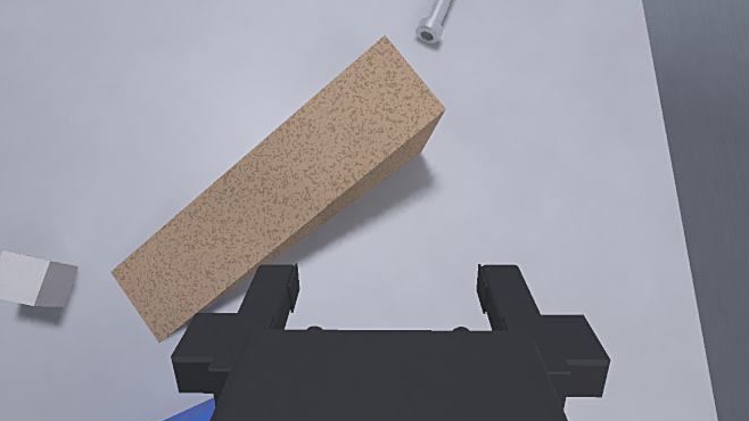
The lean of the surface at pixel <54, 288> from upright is 0°.
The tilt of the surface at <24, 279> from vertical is 90°.
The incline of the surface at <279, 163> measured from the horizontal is 20°.
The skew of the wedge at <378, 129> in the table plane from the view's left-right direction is 38°.
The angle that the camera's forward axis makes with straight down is 13°.
